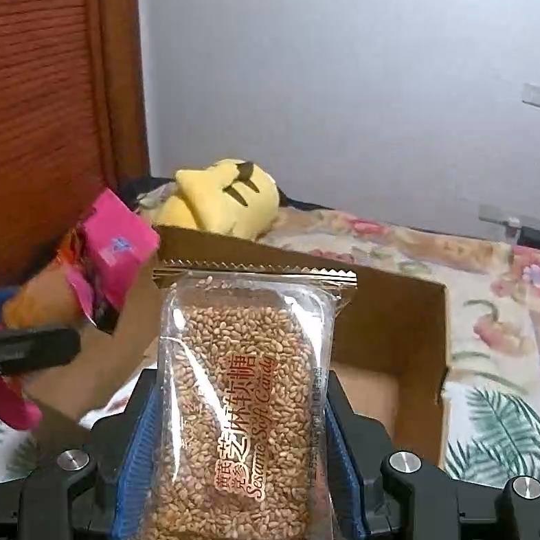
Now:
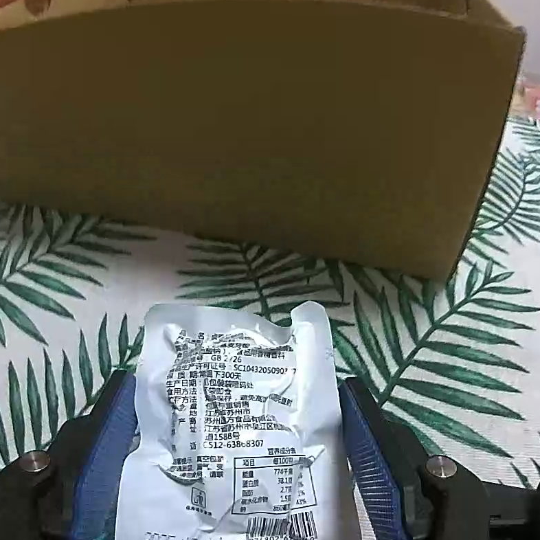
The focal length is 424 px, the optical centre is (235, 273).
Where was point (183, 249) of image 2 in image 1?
out of view
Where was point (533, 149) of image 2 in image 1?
[481, 435]
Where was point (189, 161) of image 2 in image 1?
hidden
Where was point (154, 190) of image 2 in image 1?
hidden
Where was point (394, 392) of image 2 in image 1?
out of view
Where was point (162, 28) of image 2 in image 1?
hidden
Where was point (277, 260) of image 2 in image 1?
out of view
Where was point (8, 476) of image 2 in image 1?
on the gripper
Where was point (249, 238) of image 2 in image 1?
out of view
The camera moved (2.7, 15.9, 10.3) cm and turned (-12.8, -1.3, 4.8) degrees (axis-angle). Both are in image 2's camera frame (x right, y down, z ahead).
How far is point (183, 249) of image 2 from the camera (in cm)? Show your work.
Match in image 1: out of view, so can't triangulate
Depth ≈ 21.7 cm
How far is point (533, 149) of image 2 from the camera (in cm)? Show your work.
Match in image 1: (481, 435)
Lens distortion: too large to triangulate
Depth ≈ 26.5 cm
